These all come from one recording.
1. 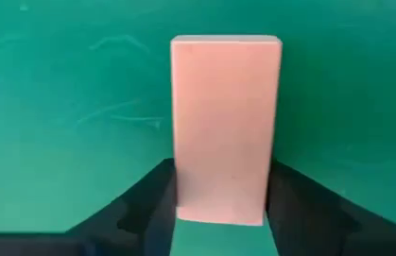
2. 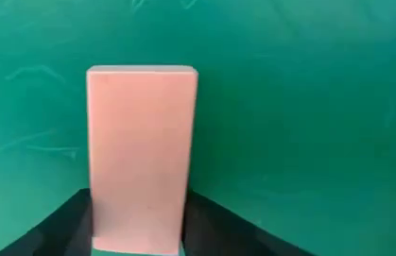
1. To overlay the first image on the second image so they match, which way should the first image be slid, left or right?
Left
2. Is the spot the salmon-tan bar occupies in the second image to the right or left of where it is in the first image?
Left
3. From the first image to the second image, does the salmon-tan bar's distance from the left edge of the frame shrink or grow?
Shrink
